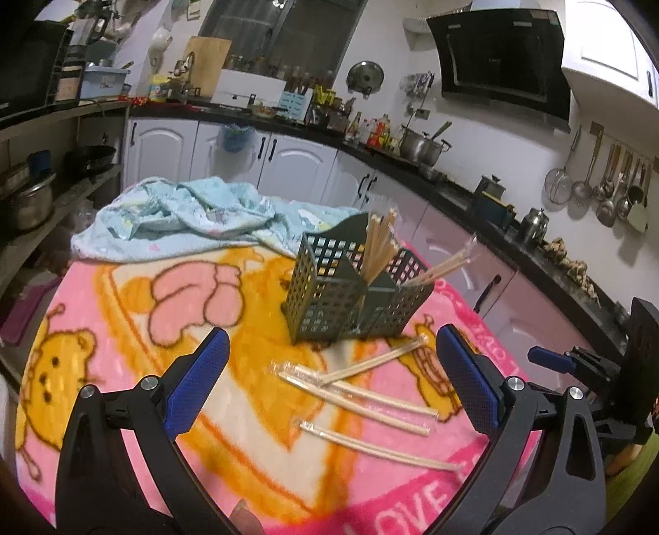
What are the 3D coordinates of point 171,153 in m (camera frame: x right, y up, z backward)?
(-0.848, 0.585, -1.083)

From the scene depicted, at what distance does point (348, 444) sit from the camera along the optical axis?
207 millimetres

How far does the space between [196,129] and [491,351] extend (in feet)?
4.923

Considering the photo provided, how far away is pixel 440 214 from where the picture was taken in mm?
752

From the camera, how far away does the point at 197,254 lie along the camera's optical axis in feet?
1.265

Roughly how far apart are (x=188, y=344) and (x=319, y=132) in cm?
170.2

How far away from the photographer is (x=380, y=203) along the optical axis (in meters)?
1.052

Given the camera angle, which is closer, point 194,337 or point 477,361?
point 477,361

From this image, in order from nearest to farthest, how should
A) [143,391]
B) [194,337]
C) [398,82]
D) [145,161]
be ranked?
[143,391] → [194,337] → [145,161] → [398,82]

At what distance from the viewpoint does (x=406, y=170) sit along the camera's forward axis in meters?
0.990

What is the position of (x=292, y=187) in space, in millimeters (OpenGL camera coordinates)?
(-220, 445, -1462)

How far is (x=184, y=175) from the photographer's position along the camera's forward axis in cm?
118.6

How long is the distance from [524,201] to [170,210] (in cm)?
132.4

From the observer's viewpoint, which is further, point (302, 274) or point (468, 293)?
point (468, 293)

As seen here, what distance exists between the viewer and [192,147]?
1.115m

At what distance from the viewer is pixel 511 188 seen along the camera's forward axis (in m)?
0.969

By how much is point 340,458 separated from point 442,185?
122.1 centimetres
